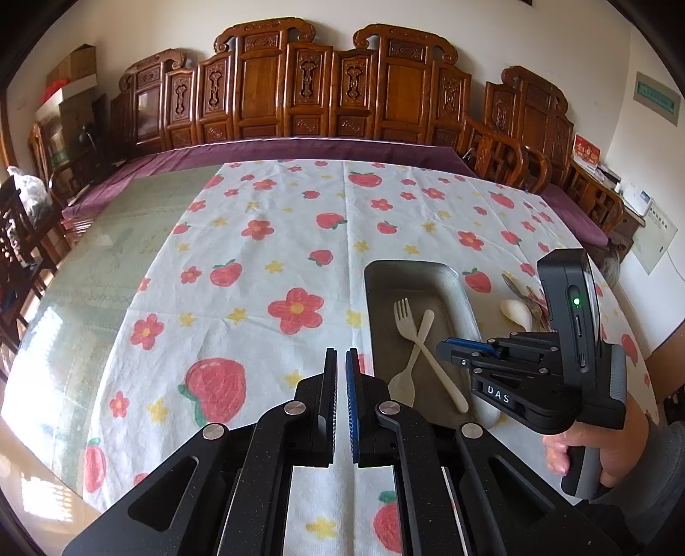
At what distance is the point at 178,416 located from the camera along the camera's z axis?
22.1 centimetres

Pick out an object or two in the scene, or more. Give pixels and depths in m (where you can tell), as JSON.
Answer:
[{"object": "white cloth", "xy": [275, 238], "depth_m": 0.413}, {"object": "counter", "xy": [86, 265]}]

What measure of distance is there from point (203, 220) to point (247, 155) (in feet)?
2.184

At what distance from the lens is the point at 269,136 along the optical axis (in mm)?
1118

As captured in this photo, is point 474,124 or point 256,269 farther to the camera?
point 474,124

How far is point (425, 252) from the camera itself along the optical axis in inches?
16.24

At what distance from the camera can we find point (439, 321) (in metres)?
0.324

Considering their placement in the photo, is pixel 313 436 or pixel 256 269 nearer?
pixel 313 436

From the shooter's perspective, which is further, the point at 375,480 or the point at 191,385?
the point at 191,385

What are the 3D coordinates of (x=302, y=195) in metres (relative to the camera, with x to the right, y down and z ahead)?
(-0.080, -0.195, 0.508)

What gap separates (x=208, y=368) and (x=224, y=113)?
1.327 metres

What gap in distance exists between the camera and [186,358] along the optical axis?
0.267 m

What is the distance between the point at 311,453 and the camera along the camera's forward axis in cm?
6.7

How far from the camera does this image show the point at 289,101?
3.318ft

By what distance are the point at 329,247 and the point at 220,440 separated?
36.0cm

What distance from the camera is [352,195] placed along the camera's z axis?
51.6cm

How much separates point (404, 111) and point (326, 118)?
0.383 m

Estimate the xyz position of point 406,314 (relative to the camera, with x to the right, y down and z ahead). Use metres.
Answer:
(0.078, 0.029, 0.312)
